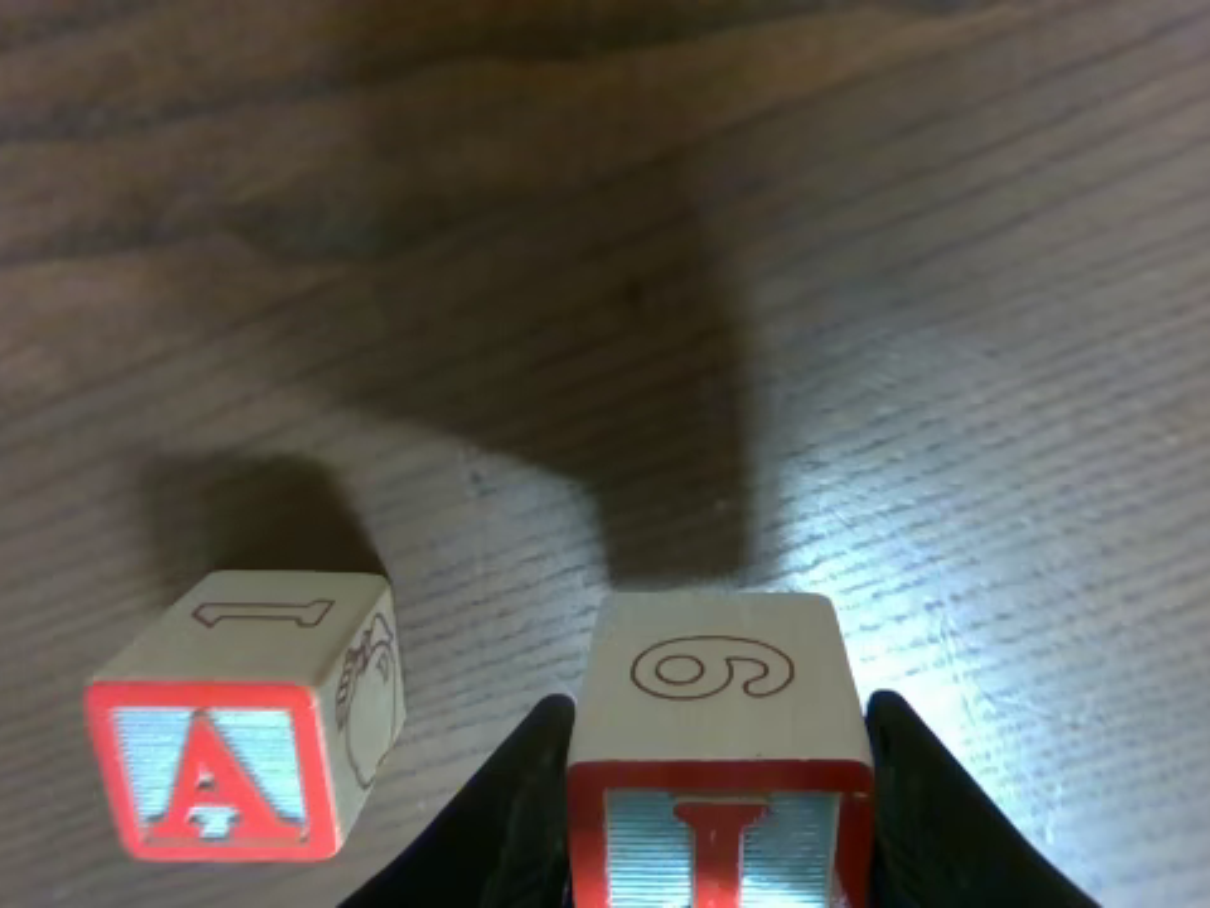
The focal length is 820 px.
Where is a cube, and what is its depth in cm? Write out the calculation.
Position in the image: (248, 710)
Endpoints: (86, 716), (404, 716)
Size in pixels = 404 − 86 = 318 px
Real size ≈ 4.3 cm
Distance = focal length × real size / size in pixels = 820 × 4.3 / 318 = 11.1 cm
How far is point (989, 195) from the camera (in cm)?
11.5
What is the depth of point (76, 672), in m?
0.14
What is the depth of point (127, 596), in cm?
13.2
